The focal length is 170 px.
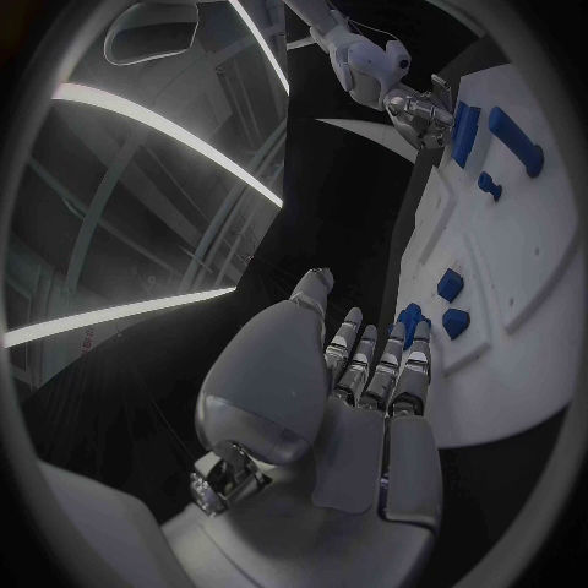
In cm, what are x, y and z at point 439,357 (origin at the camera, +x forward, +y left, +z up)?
(10.3, -12.1, -4.2)

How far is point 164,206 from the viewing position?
1.841 m

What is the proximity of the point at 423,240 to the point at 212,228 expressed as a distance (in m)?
3.214

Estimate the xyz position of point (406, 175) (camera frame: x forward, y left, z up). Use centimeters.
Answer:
(83.9, -73.4, 63.4)

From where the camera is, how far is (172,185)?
1804 millimetres

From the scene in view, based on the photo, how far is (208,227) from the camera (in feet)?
8.950

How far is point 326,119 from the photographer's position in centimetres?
93.7

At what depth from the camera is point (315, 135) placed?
1.069 m

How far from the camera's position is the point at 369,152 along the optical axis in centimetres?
90.7

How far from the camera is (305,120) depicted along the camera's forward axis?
3.387ft

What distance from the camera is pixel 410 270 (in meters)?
0.241

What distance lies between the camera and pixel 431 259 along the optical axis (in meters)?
0.173

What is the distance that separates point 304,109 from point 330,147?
327 millimetres

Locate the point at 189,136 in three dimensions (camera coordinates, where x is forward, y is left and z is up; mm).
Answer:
(1023, 929, 1115)
